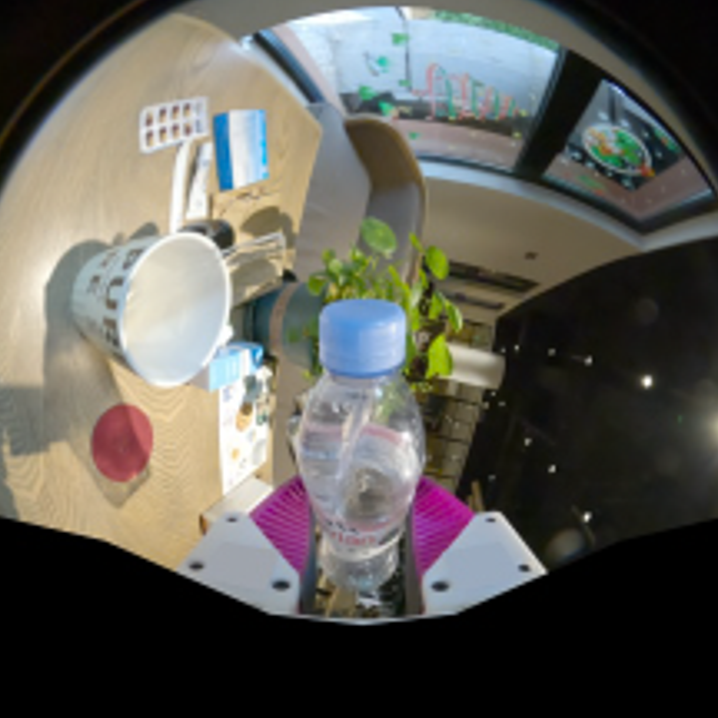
Calculate the distance from the surface at column 211, row 400 to the surface at column 194, row 473.
I get 0.1 m.
State how much farther from the camera the surface at column 480, row 314 is than the surface at column 194, row 473.
5.5 m, approximately.
Please report the distance between the lens and the surface at column 327, row 167.
0.8 m, roughly.
Given the surface at column 211, row 400 and the surface at column 593, row 231, return the one closer to the camera.
The surface at column 211, row 400 is closest.
what is distance of the surface at column 576, row 294 to the camera
Its depth is about 2.6 m.
please estimate depth for the surface at column 566, row 453
2.6 m.
